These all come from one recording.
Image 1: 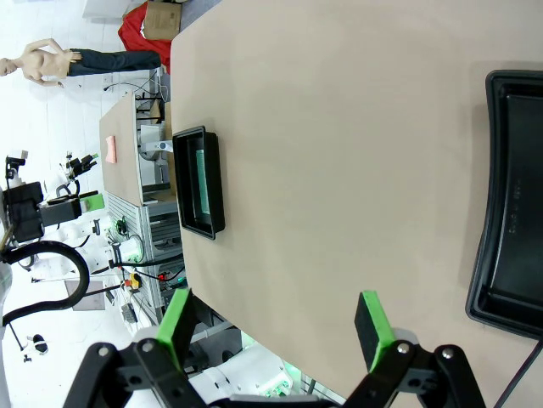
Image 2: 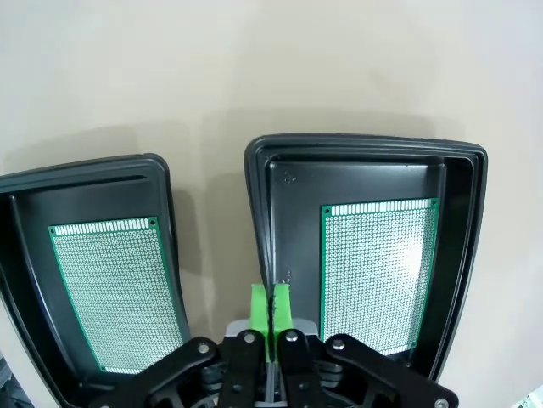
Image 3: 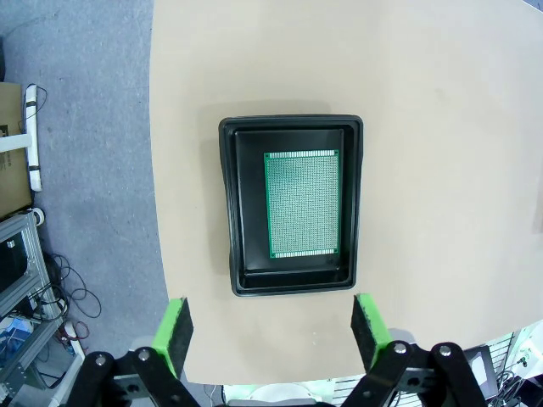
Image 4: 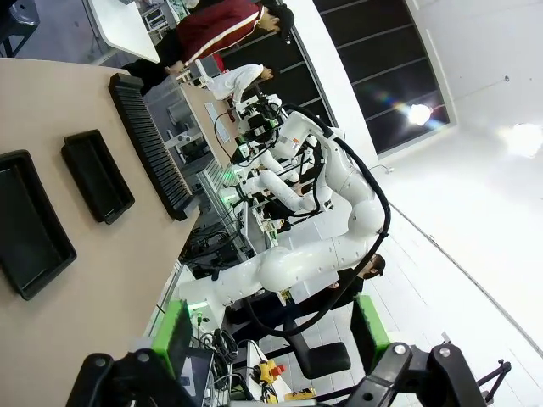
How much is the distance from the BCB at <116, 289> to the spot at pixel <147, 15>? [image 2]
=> 0.16 metres
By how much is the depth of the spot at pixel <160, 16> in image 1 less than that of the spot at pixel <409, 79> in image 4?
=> 2.27 metres
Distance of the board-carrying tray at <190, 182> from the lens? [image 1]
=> 0.58 metres
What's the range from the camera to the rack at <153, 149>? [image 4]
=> 0.88 metres
